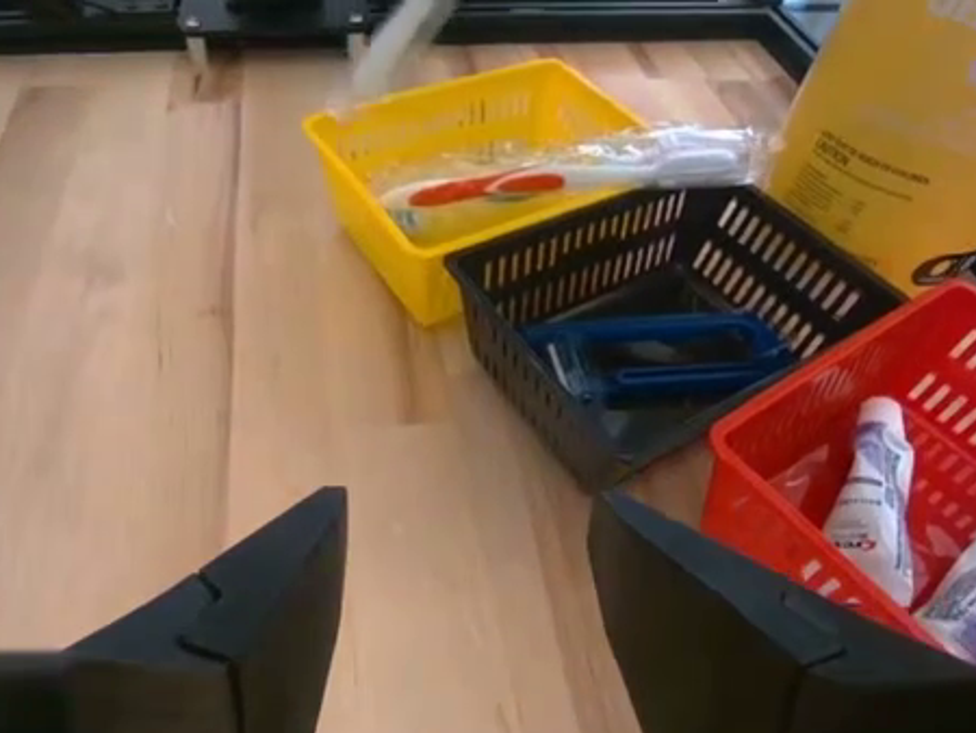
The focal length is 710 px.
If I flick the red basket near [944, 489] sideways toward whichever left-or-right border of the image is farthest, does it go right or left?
left
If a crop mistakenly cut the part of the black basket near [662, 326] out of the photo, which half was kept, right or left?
left
